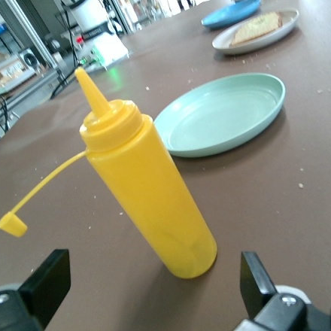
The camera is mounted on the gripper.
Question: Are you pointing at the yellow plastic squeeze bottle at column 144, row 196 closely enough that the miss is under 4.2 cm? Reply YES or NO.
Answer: YES

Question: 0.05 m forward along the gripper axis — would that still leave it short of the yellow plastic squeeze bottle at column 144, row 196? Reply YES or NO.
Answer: NO

